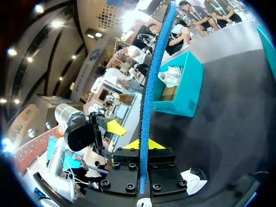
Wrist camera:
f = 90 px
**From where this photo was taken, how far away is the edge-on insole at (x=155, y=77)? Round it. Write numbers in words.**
six centimetres

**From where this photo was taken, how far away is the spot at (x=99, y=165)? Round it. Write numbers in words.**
one hundred ninety-nine centimetres

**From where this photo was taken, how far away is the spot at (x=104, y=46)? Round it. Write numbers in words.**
four hundred ninety-one centimetres

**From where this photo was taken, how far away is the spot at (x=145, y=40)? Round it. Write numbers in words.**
four hundred ninety-one centimetres

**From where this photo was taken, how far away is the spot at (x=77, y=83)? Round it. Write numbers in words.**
five hundred forty-six centimetres

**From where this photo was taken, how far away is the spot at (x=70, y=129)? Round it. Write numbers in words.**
seventeen centimetres

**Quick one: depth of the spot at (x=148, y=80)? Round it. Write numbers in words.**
six centimetres

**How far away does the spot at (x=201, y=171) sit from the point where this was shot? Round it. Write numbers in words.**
twenty centimetres

